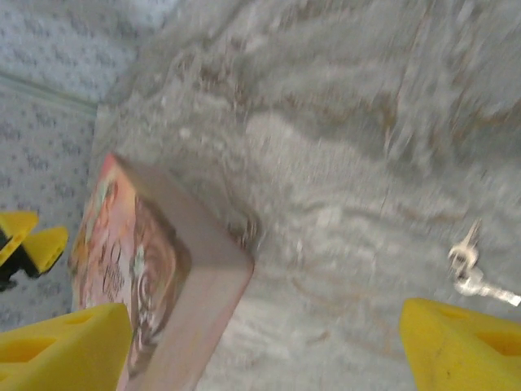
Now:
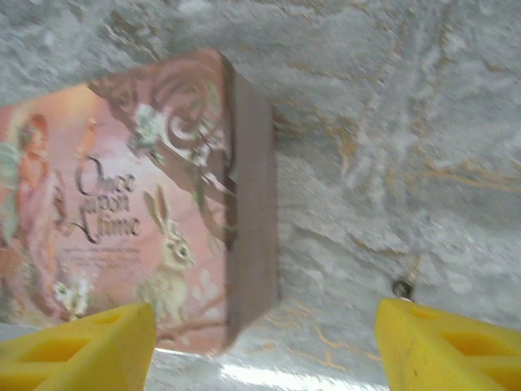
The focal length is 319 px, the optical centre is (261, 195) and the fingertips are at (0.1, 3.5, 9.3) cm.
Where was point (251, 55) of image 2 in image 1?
[300, 65]
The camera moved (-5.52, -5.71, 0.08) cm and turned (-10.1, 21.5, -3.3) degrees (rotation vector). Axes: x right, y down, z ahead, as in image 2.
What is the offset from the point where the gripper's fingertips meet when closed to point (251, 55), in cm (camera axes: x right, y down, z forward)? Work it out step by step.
Match in image 1: (300, 65)
Lens distortion: small
Without the rotation = (300, 65) rotated by (10.1, -21.5, 3.3) degrees = (186, -12)
Disparity in y = -12 - 55 = -67 px
Pixels from centre = -12 - 195 = -207 px
Depth = (focal length * move down - pixels from centre * move ahead) / disparity = (319 * (-5.71) - (-207) * 0.08) / (-67) = (-1821.49 - (-16.56)) / (-67) = -1804.93 / (-67) = 26.9 cm
Right of the camera = (x - centre x) * depth / focal length = (251 - 261) * 26.9 / 319 = -0.8 cm
Down from the camera = (y - centre y) * depth / focal length = (55 - 195) * 26.9 / 319 = -11.8 cm
From the fingertips = (right, down, depth) - fingertips = (-0.8, -11.8, 26.9) - (0.1, 3.5, 9.3) = (-0.9, -15.3, 17.6) cm
Would closing now pinch that exact spot? no
